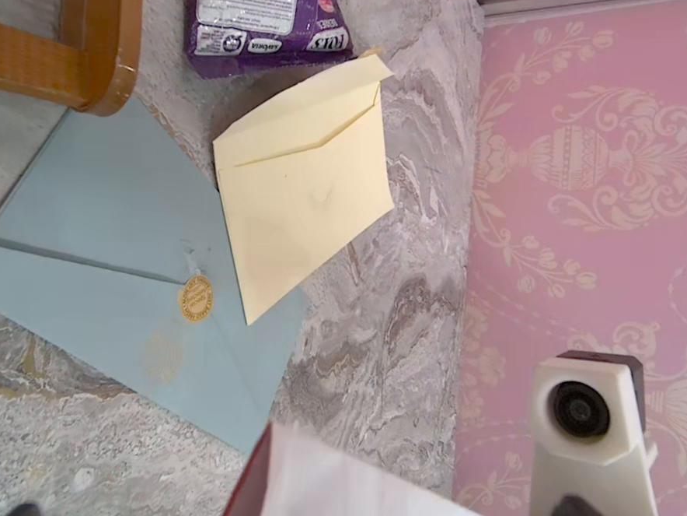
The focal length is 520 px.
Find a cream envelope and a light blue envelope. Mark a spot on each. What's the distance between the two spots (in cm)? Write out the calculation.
Cream envelope: at (299, 159), depth ≈ 37.0 cm
Light blue envelope: at (97, 240), depth ≈ 24.1 cm
Offset across the image ≈ 10.6 cm
Depth offset = 37.0 − 24.1 = 12.9 cm
Total distance = √(offset across the image² + depth offset²) = √(10.6² + 12.9²) = 16.7 cm
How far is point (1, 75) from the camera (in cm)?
18.0
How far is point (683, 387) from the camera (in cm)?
63.5
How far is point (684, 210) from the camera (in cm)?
63.6
